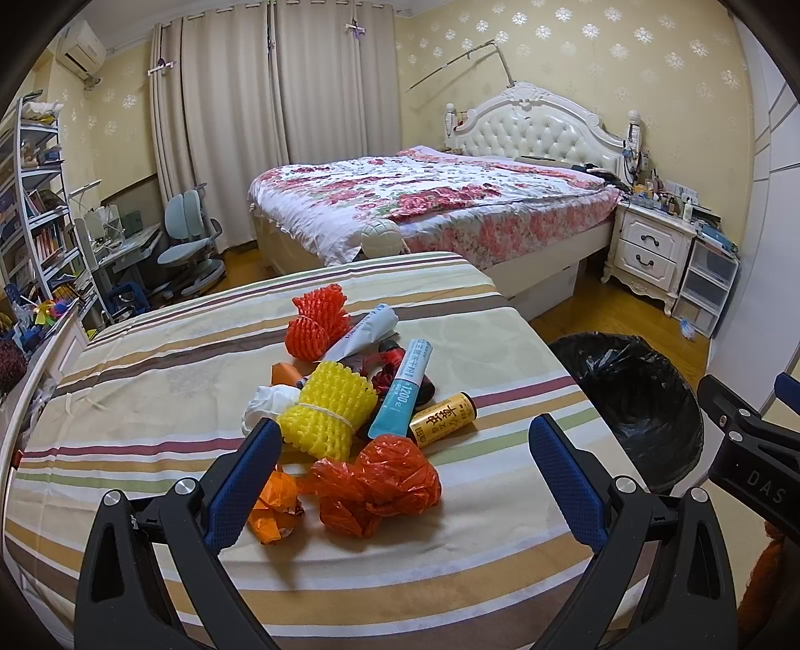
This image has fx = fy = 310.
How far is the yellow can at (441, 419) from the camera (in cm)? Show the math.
Actual span ≈ 2.4 cm
Opposite edges: (434, 404), (449, 434)
Apparent span = sqrt((449 - 434)^2 + (434 - 404)^2) = 34 px
Distance = focal length * actual span / apparent span = 310 * 2.4 / 34 = 21.9 cm
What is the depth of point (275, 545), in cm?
14.6
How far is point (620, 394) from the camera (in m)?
0.383
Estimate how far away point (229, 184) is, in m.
2.145
